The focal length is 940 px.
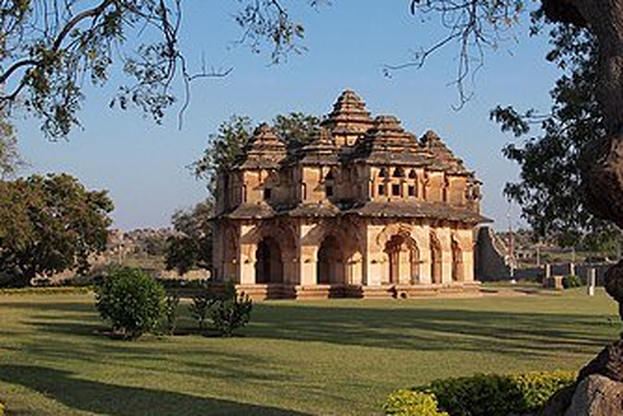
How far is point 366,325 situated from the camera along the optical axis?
23188 millimetres

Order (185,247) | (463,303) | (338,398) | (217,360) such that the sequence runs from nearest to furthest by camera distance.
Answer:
(338,398), (217,360), (463,303), (185,247)

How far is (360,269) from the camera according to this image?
40.9 metres

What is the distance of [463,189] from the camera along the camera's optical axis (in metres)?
45.1

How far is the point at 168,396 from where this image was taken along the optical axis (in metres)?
11.4

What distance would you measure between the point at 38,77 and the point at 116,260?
207 feet

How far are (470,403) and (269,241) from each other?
35.9 metres

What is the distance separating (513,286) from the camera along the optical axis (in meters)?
52.2

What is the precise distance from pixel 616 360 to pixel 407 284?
33.9 meters

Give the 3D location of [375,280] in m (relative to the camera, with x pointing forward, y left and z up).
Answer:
(39.84, -2.72, -3.05)

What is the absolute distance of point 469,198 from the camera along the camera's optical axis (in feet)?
155

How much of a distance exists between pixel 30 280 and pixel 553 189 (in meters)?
35.7

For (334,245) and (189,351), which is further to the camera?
(334,245)

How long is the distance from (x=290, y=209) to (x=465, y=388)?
3176 centimetres

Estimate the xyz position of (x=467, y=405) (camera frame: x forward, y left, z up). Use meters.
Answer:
(9.43, -1.55, -1.96)

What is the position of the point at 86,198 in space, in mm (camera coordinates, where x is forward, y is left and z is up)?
(48563, 11458, 496)

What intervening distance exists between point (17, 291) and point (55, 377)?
28912 mm

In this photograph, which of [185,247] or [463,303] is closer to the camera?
[463,303]

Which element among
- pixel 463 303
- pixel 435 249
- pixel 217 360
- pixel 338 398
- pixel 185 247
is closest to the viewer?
pixel 338 398

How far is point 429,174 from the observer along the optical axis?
141ft

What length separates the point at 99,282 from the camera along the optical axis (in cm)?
2003

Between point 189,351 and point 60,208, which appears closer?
point 189,351

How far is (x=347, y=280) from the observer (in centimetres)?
4092
